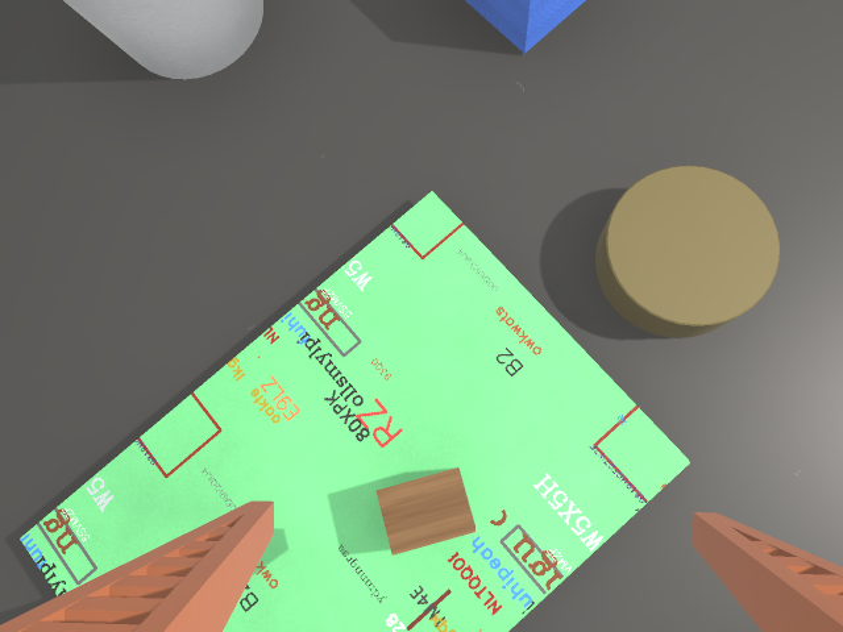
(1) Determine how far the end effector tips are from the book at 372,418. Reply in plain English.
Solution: approx 4.4 inches
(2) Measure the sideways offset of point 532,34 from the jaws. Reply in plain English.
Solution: From here, 1.1 inches right.
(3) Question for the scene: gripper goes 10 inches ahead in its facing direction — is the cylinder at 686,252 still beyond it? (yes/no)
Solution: no
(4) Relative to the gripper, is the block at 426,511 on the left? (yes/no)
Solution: yes
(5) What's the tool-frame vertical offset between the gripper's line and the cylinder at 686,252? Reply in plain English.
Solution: Looks like 2.1 inches up.
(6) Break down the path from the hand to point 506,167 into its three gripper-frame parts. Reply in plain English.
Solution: 0.7 inches right, 3.4 inches up and 5.6 inches forward, relative to the hand.
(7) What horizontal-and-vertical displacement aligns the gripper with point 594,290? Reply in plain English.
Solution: 2.0 inches right and 1.6 inches up, then it's aligned.
